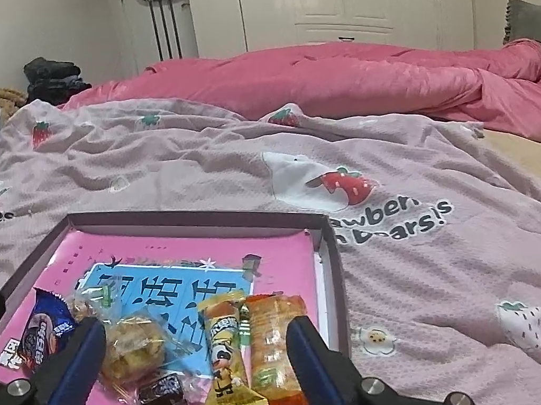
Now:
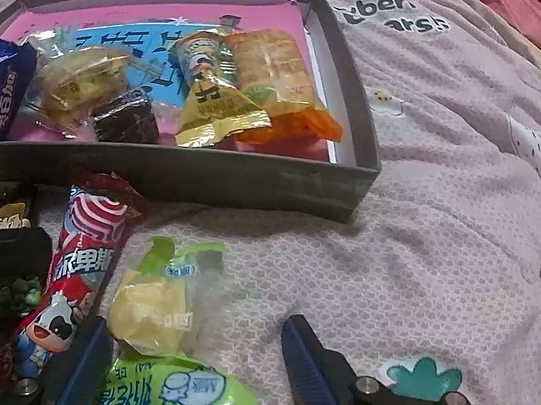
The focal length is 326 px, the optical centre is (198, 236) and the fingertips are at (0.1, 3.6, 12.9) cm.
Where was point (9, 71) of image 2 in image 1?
[70, 340]
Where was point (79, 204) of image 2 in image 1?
out of view
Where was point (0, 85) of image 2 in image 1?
[64, 351]
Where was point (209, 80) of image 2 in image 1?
[225, 378]
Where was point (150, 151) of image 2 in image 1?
out of view
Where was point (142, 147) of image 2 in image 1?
out of view
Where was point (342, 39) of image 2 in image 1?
[342, 293]
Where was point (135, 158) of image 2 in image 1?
out of view
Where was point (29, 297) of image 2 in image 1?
out of view
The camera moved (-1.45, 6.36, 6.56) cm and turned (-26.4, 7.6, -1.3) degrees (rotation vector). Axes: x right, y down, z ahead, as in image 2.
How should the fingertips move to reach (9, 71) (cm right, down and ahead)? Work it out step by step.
Same point in image 1: (70, 340)
Lens distortion: too large to triangulate
Estimated depth ≈ 13.7 cm
Right of the camera ≈ -10.2 cm
Down from the camera ≈ -8.9 cm
From the fingertips = (right, down, depth) - fingertips = (-10.2, -8.9, 13.7) - (0.1, 3.6, 12.9) = (-10.3, -12.5, 0.8) cm
Between the fingers? no
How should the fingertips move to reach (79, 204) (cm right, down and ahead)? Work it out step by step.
Same point in image 1: out of view, so can't triangulate
Estimated depth ≈ 12.4 cm
Right of the camera ≈ -4.8 cm
Down from the camera ≈ -1.3 cm
From the fingertips = (right, down, depth) - fingertips = (-4.8, -1.3, 12.4) - (0.1, 3.6, 12.9) = (-4.9, -4.9, -0.5) cm
Between the fingers? no
